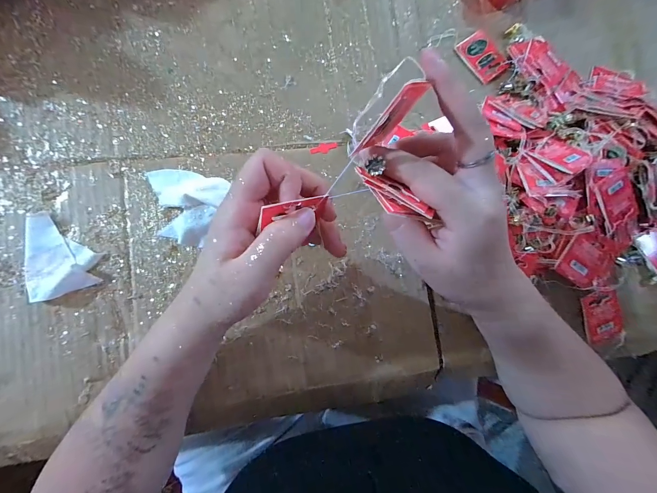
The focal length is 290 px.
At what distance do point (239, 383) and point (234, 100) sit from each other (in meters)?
0.30

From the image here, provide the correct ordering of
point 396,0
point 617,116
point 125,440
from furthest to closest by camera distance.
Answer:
point 396,0
point 617,116
point 125,440

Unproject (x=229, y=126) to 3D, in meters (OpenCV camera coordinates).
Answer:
(-0.106, -0.129, 0.310)

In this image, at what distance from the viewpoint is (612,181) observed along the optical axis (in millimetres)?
306

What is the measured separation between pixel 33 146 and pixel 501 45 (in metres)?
0.54

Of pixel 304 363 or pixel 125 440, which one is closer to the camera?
pixel 125 440

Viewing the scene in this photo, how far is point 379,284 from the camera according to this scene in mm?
309

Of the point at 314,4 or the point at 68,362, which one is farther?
the point at 314,4

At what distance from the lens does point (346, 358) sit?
297 millimetres

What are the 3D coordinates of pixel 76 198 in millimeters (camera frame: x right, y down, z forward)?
(-247, -47, 282)

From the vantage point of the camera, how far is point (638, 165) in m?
0.32

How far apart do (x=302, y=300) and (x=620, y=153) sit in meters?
0.38

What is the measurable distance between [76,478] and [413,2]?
0.58 metres

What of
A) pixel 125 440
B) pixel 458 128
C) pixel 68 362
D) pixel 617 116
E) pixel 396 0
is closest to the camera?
pixel 458 128

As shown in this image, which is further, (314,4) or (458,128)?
(314,4)

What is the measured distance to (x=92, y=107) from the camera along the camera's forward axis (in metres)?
0.29

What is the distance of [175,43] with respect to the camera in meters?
0.32

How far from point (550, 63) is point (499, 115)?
0.11 meters

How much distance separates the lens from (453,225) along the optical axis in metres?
0.17

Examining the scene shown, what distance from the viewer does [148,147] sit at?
29.4 centimetres

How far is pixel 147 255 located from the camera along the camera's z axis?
0.28 meters

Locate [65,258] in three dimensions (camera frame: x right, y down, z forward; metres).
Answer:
(-0.247, 0.011, 0.270)

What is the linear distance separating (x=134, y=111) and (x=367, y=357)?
1.158 feet
